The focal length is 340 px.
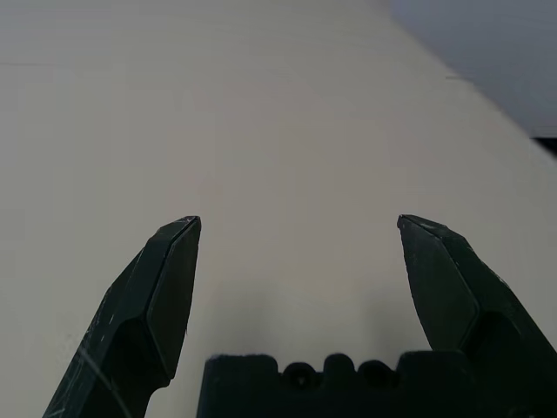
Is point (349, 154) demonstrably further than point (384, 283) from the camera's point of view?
Yes

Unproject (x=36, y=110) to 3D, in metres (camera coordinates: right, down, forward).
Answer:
(-0.200, -0.083, 0.288)

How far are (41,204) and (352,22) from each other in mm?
551

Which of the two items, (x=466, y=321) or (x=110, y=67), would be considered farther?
(x=110, y=67)

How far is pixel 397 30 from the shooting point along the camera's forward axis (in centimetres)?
56.2

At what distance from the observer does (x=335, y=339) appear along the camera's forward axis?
16.2cm

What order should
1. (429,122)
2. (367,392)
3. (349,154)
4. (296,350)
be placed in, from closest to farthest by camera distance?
(367,392)
(296,350)
(349,154)
(429,122)

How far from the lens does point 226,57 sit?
1.346 ft

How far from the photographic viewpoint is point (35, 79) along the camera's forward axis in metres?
0.33

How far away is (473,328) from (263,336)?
0.10 m

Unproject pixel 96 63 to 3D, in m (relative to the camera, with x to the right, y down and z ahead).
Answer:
(-0.191, -0.157, 0.369)

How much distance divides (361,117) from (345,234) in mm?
157

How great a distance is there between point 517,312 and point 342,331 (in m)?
0.10

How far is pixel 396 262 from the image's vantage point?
19.9 centimetres

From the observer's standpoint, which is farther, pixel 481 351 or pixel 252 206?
pixel 252 206

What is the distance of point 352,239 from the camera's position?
21.0 centimetres

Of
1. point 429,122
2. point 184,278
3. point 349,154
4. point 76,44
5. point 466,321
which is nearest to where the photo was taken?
point 466,321

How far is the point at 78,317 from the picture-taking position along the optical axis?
6.28 inches

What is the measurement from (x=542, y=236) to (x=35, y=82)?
441mm

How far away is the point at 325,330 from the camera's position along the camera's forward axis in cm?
16.5

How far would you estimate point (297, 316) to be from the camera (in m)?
0.17

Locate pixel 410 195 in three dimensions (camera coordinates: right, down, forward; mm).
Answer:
(99, -9, 245)

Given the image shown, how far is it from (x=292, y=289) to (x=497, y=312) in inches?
4.54
